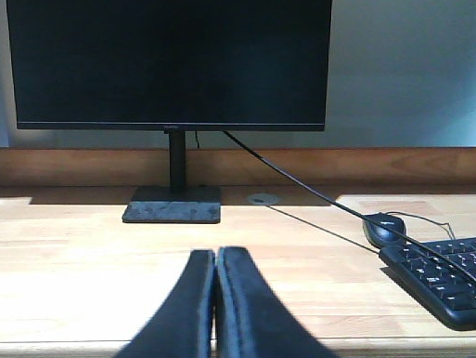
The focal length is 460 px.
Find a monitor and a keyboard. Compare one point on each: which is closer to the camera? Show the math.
Monitor: at (173, 46), depth ~ 80.9 cm
Keyboard: at (450, 295), depth ~ 55.1 cm
Compare the depths: 55.1 < 80.9
Closer: keyboard
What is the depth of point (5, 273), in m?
0.63
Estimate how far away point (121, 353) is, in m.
0.07
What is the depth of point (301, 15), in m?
0.81
